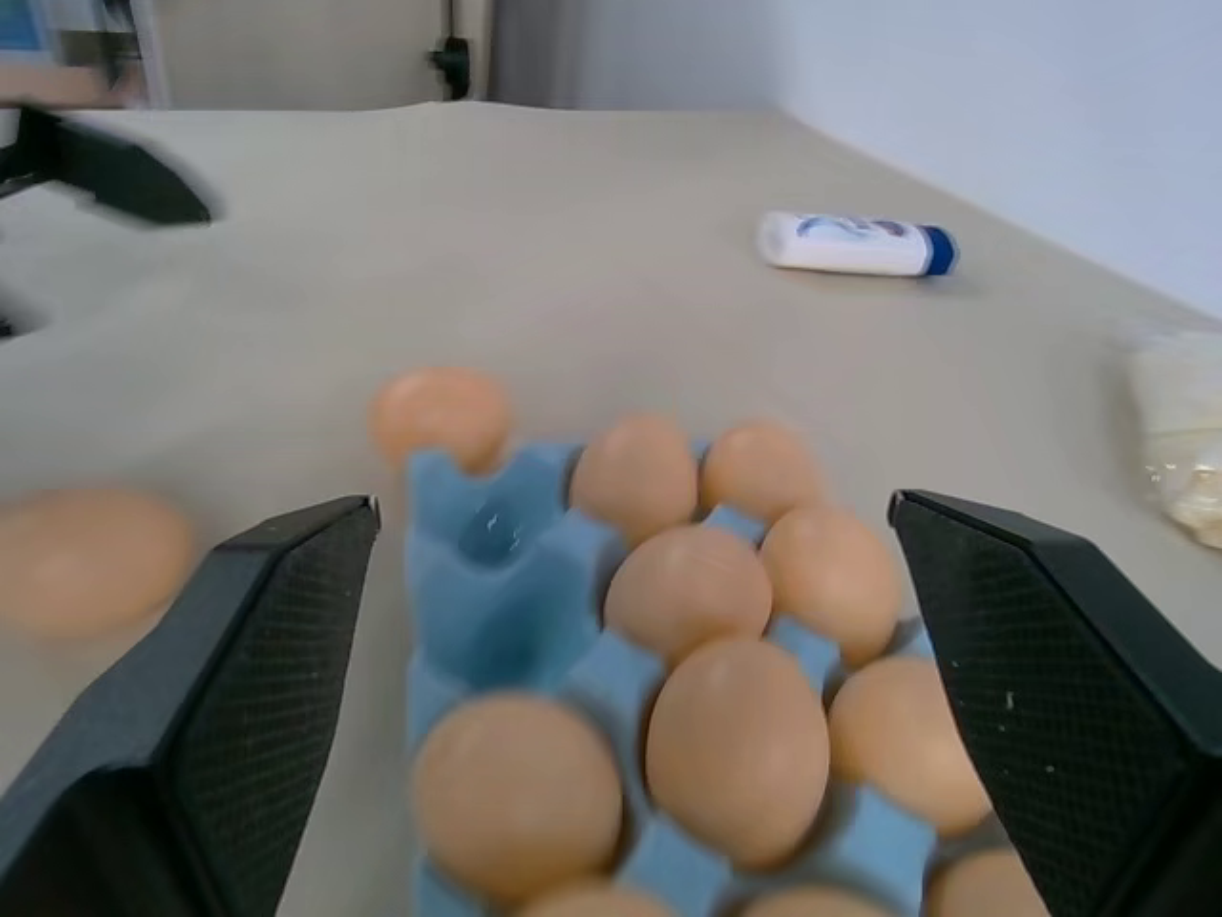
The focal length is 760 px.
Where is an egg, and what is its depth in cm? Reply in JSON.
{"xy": [736, 734], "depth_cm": 16.3}
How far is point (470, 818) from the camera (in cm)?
14.5
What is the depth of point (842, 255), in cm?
49.3
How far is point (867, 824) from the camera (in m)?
0.158
